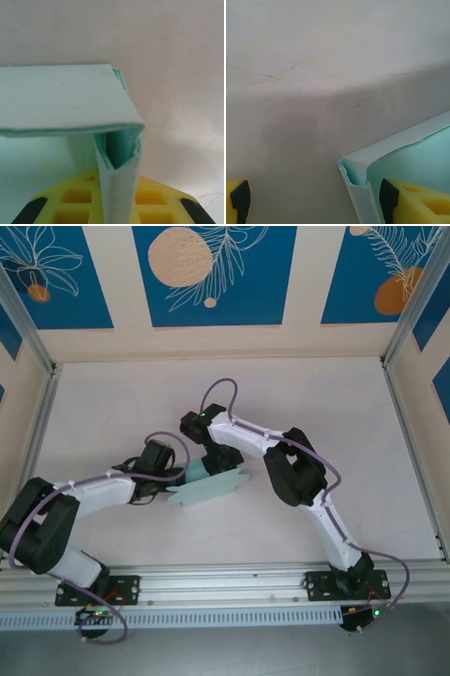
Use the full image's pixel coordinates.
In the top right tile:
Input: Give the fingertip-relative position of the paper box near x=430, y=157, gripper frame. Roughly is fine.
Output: right: 6 cm, up: 1 cm and forward: 2 cm
